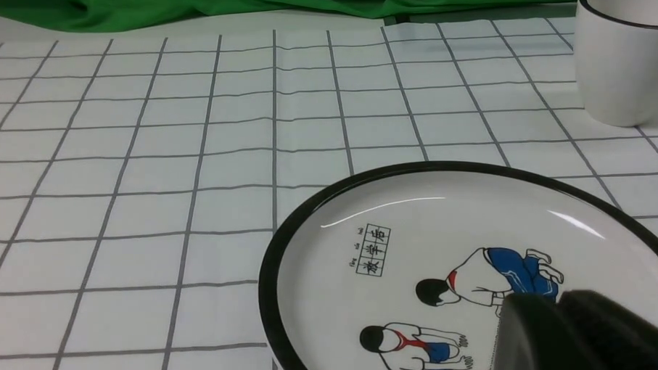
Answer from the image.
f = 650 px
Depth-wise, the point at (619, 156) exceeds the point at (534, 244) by 81 millimetres.
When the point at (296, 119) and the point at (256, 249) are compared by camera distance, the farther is the point at (296, 119).
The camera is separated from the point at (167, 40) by 568 millimetres.
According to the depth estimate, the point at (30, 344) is 292 millimetres from the camera.
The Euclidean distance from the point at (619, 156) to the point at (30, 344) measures 350 millimetres.
